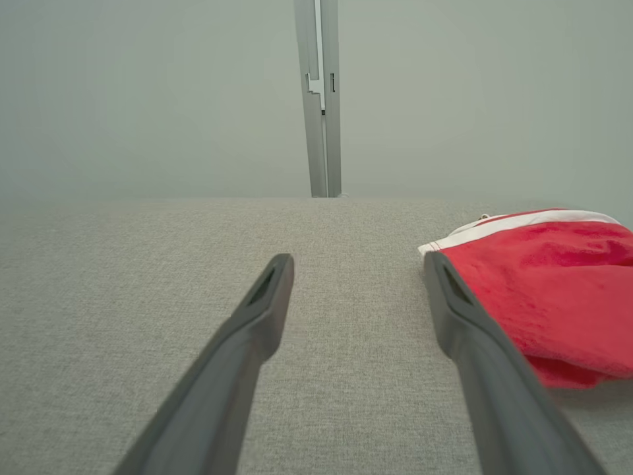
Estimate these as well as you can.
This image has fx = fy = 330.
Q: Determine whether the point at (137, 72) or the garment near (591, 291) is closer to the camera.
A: The garment near (591, 291)
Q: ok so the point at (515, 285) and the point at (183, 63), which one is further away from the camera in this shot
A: The point at (183, 63)
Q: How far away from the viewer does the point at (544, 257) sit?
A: 0.216 metres
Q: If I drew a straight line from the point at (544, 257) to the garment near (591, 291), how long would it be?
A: 0.038 metres
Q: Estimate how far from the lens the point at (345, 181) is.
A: 0.767 metres
